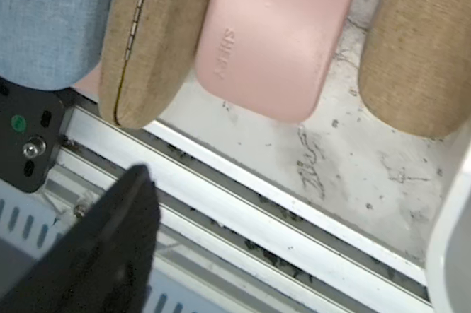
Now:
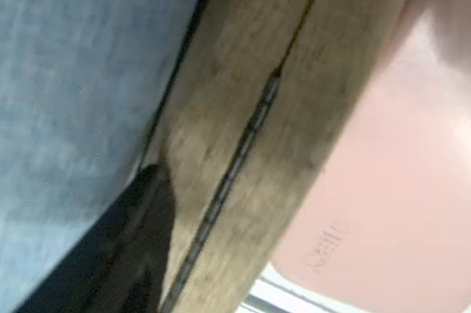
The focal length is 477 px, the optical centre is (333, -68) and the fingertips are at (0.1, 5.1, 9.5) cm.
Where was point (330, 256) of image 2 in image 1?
[228, 62]
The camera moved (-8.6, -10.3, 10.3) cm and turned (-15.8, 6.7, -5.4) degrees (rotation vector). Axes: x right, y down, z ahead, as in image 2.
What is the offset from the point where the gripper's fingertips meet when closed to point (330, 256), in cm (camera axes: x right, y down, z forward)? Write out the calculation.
In image 1: (228, 62)
Lens distortion: small
Corrected for the turn = (228, 62) rotated by (15.8, -6.7, 5.4) degrees = (166, -84)
Shift in y = -84 - 256 = -340 px
Pixels from centre = -84 - (-68) = -16 px
Depth = (focal length · move down - pixels from centre · move ahead) / shift = (477 · (-10.3) - (-16) · 10.3) / (-340) = (-4913.1 - (-164.8)) / (-340) = -4748.3 / (-340) = 14.0 cm
Right of the camera ≈ -0.1 cm
Down from the camera ≈ 8.9 cm
Offset = (right, down, depth) - fingertips = (-0.1, 8.9, 14.0) - (0.1, 5.1, 9.5) = (-0.2, 3.8, 4.5) cm
Would the fingertips close on that exact spot? no
